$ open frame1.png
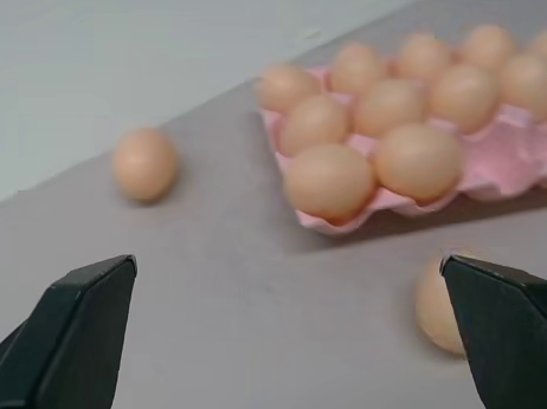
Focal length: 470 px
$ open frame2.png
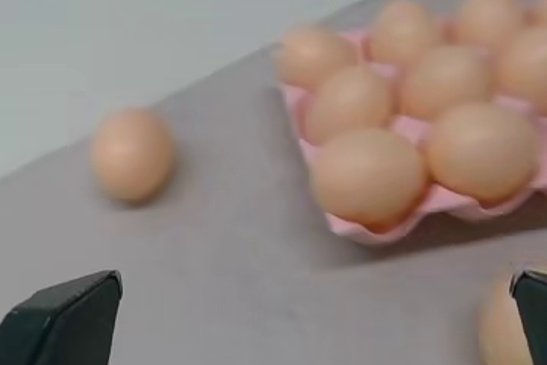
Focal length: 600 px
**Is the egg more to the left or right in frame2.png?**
left

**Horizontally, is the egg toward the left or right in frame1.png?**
left

